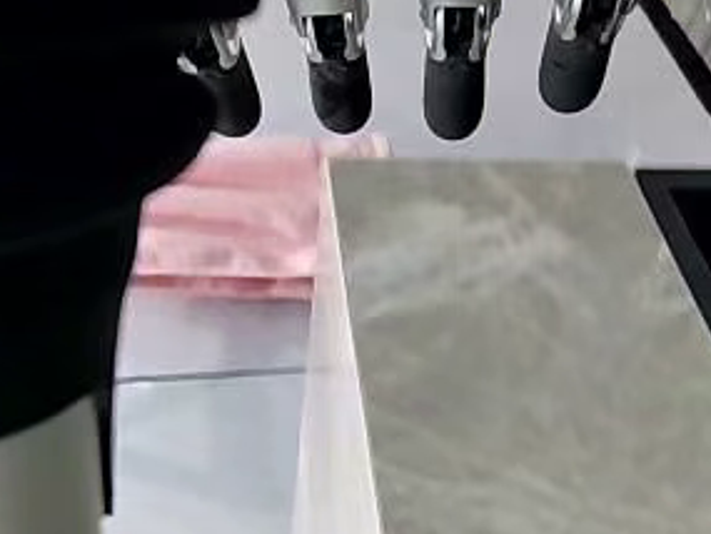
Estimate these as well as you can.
> Give the depth of the spot at (512,215) relative to the camera.
Roughly 34.3 cm from the viewpoint.
> Taking 190 cm as the threshold, is the spot at (205,213) beyond it from the camera? True or false?
False
> How far from the spot at (644,135) is the spot at (437,402)?
My estimate is 88.6 cm.
> depth of the spot at (208,393)
That's 78.6 cm.
> Depth ordering question: the spot at (644,135) in front of the spot at (437,402) relative to the camera? True or false?
False
> Of the spot at (86,500) and the spot at (629,190), which has the smaller depth?
Closer: the spot at (86,500)
> Give me the direct distance from the spot at (86,500) to the spot at (512,215).
Estimated: 28.0 cm.
